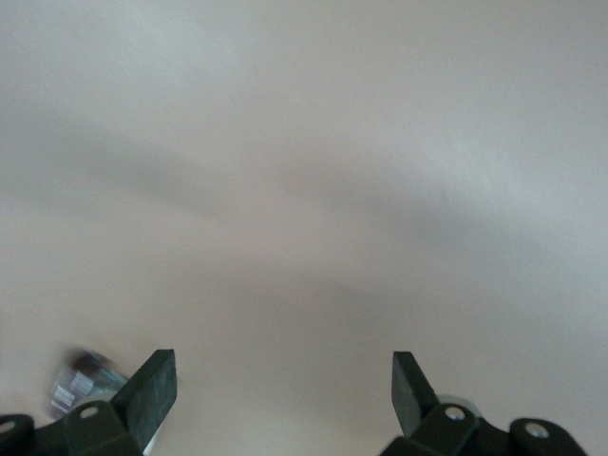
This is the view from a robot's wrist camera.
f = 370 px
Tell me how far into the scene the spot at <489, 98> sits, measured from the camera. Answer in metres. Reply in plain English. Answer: From the lens, the spot at <489, 98> is about 0.297 m away.
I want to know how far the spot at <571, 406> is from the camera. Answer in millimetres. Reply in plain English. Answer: The camera sees the spot at <571, 406> at a depth of 410 mm.
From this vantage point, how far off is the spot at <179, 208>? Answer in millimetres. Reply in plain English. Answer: Relative to the camera, the spot at <179, 208> sits at a depth of 307 mm.
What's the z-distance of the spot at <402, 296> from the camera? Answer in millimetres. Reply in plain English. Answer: The spot at <402, 296> appears at a camera distance of 350 mm.
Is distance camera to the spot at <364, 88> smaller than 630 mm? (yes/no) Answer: Yes.
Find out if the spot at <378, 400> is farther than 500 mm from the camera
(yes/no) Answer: No.
